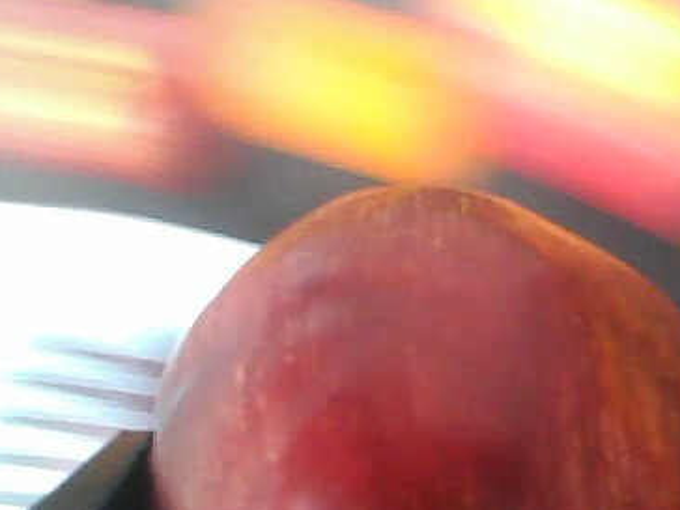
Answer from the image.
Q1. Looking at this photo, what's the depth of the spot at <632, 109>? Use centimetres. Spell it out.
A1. Twenty-eight centimetres.

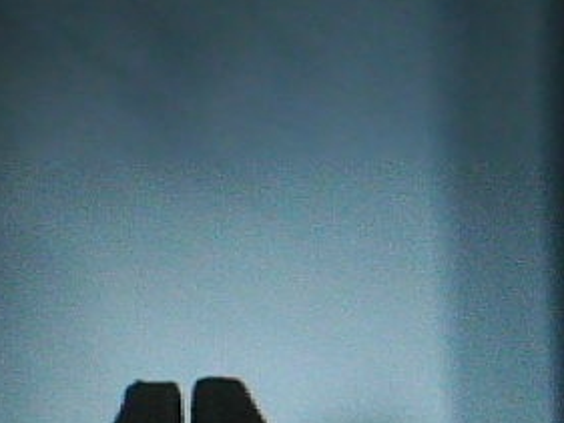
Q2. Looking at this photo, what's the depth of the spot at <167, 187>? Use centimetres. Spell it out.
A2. Forty-one centimetres.

